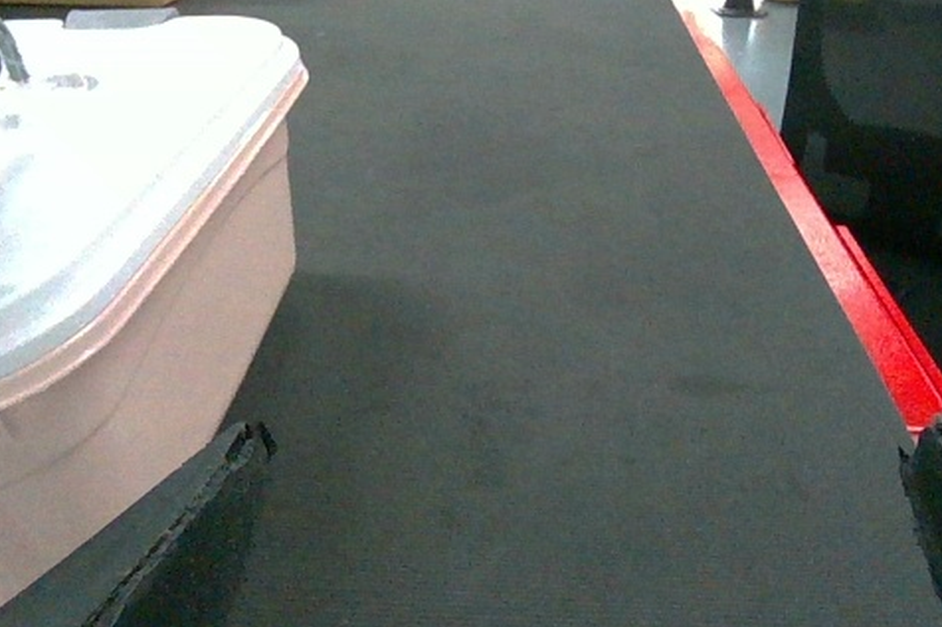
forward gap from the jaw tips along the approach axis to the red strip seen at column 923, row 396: 10.5 inches
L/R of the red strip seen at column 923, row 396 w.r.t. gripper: right
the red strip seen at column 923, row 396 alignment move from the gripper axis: right 8.4 inches, down 8.2 inches
